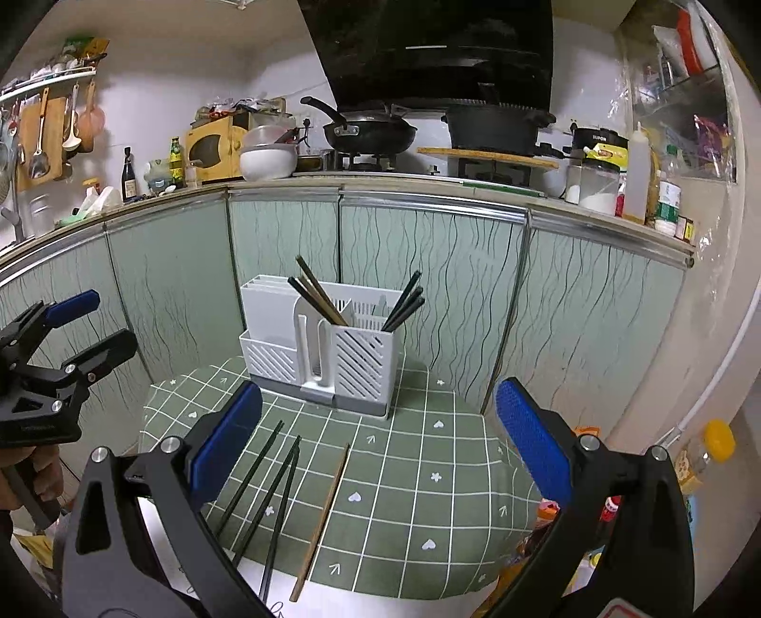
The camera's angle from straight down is 62 degrees.
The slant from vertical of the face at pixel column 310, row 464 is 90 degrees.
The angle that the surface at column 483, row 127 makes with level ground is 86 degrees.
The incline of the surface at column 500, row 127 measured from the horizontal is 87 degrees.
